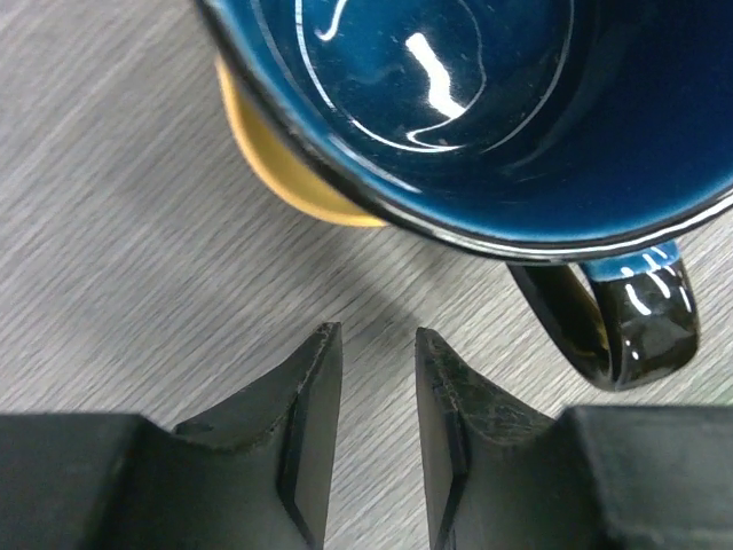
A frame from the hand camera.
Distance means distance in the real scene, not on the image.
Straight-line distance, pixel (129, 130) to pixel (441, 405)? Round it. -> Around 11 cm.
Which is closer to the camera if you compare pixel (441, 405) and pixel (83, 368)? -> Pixel (441, 405).
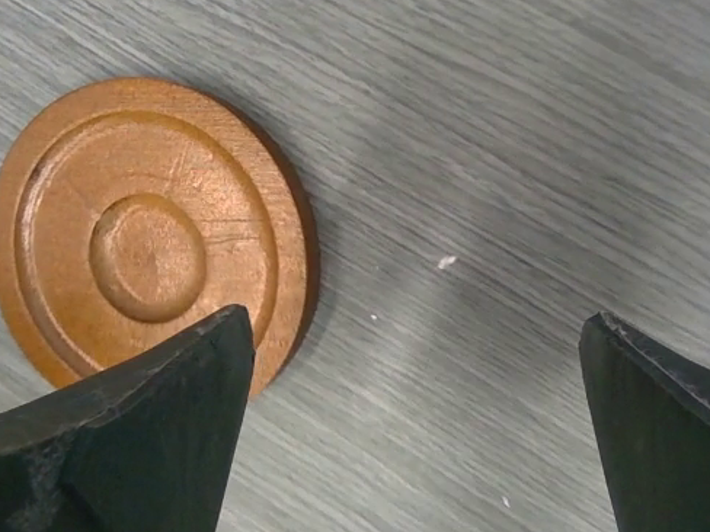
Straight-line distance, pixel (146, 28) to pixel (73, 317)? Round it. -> Around 10 cm.
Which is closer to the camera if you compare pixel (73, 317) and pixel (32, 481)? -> Pixel (32, 481).
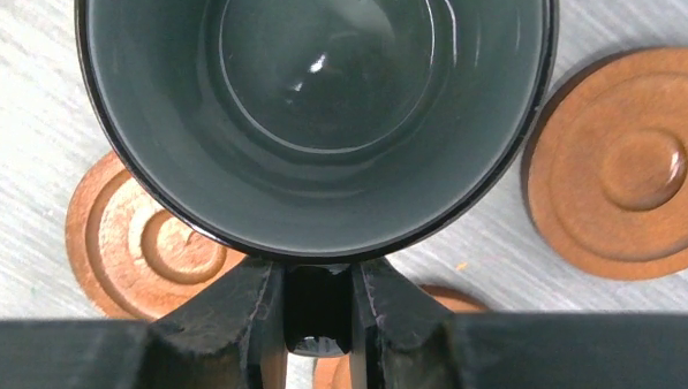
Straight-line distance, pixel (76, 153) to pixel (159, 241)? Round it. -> Around 6 cm.
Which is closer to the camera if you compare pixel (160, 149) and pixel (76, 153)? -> Pixel (160, 149).
